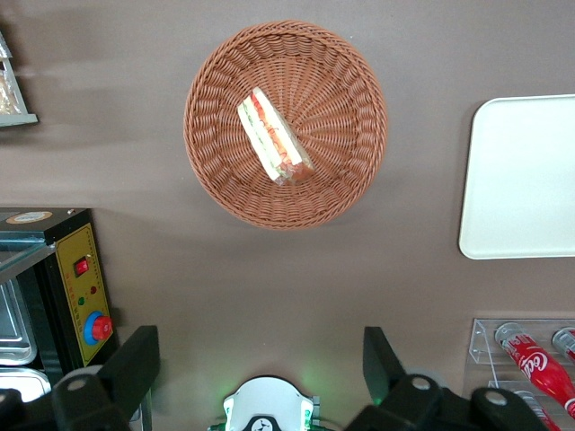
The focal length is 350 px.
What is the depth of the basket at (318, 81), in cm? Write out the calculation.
True size: about 29.1 cm
Edges: (285, 21), (285, 229)
Size in pixels = 229 - 21 = 208 px
Distance from the camera = focal length * true size / size in pixels = 350 * 29.1 / 208 = 49.0 cm
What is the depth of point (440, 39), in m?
0.501
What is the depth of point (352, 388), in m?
0.716
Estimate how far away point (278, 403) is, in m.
0.659
